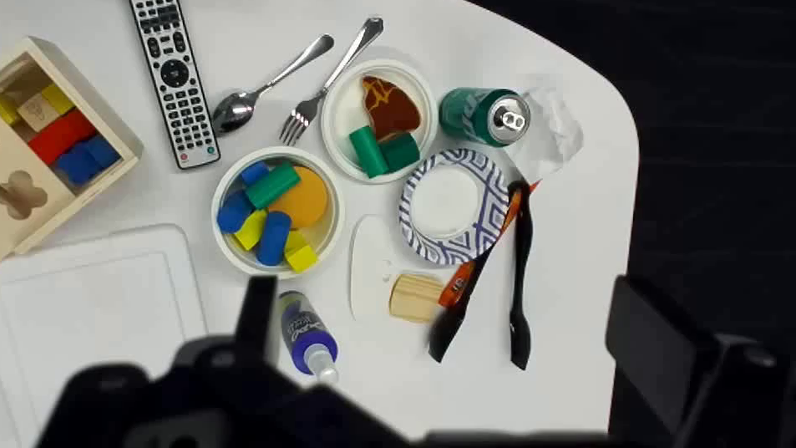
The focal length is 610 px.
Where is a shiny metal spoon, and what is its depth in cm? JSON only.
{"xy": [235, 109], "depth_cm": 69.5}
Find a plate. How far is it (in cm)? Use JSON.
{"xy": [453, 196], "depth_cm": 80.5}
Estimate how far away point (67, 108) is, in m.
0.645
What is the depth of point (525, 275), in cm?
87.2
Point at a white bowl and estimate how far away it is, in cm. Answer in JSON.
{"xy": [324, 232], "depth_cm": 73.5}
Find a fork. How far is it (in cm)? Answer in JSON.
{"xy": [301, 115], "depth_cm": 73.4}
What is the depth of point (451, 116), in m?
0.749
